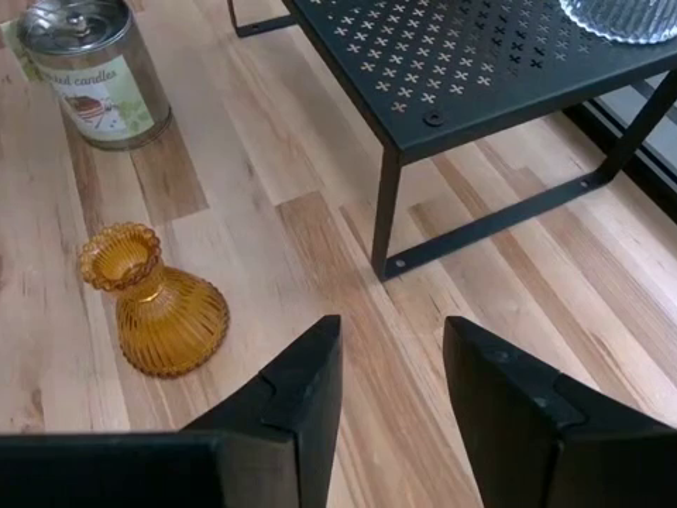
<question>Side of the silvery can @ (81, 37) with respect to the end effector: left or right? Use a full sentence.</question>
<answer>Horizontally, the silvery can @ (81, 37) is offset from the gripper to the left.</answer>
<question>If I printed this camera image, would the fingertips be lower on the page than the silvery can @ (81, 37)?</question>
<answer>Yes.</answer>
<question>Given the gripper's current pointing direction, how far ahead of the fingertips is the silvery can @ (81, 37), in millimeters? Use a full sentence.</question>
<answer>Ignoring sideways offset, the silvery can @ (81, 37) is ahead of the fingertips along the gripper's pointing direction by 243 mm.</answer>
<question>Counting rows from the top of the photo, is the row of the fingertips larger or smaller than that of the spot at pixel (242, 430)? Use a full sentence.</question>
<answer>The row number is smaller for the fingertips.</answer>
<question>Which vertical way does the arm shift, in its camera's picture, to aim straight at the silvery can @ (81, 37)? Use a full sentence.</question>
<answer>Per the wrist feed, pointing the jaws at the silvery can @ (81, 37) needs a move up.</answer>
